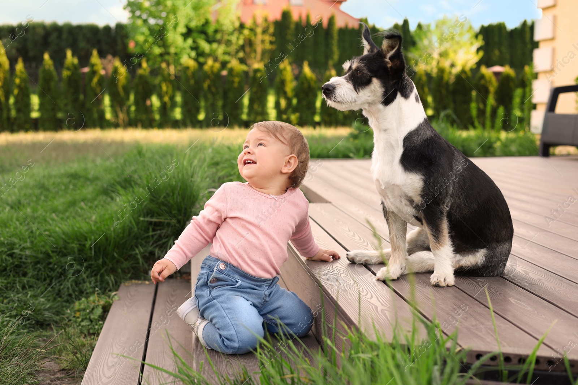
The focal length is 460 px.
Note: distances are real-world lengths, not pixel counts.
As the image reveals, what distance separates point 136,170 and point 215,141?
170 centimetres

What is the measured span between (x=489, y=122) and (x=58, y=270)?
819 cm

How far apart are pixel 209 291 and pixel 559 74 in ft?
27.8

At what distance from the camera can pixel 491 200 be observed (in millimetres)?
2082

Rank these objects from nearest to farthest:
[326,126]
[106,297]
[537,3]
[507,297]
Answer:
[507,297]
[106,297]
[537,3]
[326,126]

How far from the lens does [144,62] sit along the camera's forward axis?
496 inches

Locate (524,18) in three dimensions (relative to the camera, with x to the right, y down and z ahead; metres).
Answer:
(9.71, -7.16, 18.98)

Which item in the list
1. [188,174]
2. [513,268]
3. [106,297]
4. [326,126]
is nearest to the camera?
[513,268]

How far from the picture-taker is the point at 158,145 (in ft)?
22.6

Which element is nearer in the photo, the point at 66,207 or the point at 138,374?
the point at 138,374

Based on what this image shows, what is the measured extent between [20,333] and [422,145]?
8.53 feet

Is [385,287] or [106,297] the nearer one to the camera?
[385,287]

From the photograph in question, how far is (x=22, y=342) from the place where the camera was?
244cm

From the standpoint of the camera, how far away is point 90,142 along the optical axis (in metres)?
9.36

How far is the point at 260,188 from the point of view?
2160mm

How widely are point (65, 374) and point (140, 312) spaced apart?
621 mm

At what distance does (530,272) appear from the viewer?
7.19ft

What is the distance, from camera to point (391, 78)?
6.61 feet

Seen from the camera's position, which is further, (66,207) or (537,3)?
(537,3)

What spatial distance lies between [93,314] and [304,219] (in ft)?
5.86

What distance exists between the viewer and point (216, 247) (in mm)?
2062

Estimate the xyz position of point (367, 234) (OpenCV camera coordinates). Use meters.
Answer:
(0.50, 0.27, 2.94)

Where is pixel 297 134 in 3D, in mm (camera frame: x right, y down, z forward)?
(40, -271, 2146)
